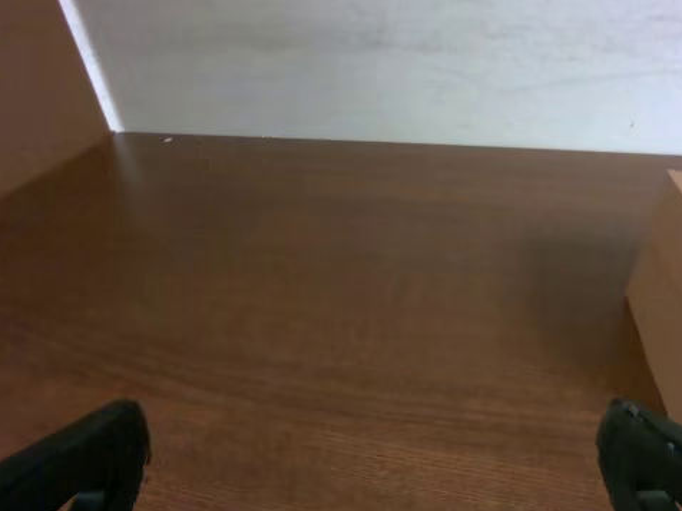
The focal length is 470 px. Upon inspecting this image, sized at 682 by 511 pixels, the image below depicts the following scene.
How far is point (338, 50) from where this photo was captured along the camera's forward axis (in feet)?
1.851

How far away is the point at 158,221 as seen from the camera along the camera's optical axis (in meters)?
0.484

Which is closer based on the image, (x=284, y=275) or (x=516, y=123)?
(x=284, y=275)

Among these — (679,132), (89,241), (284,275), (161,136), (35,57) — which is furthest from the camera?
(161,136)

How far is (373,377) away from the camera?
29.2cm

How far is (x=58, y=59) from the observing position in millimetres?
627

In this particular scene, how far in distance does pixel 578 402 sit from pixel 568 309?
8.3cm

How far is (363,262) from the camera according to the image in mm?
393

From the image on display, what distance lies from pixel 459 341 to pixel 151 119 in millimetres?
590

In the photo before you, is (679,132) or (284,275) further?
(679,132)

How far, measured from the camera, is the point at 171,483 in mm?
248

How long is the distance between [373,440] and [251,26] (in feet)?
1.689

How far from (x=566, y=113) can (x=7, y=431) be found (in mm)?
586

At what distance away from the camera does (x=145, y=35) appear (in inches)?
24.67

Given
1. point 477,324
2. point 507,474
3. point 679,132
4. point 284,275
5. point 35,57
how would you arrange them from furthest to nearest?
point 35,57 → point 679,132 → point 284,275 → point 477,324 → point 507,474

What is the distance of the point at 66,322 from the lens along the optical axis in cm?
36.6

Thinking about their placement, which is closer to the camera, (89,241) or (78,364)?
(78,364)

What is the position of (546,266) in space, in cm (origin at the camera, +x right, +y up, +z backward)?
(16.8, -0.9, -36.7)

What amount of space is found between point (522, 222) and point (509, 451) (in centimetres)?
24.1

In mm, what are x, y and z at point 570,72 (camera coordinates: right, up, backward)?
(257, 205, -499)

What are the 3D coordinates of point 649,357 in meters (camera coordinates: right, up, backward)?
(0.194, -0.064, -0.276)

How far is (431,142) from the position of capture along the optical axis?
0.595 meters

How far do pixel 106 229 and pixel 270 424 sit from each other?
30.7cm
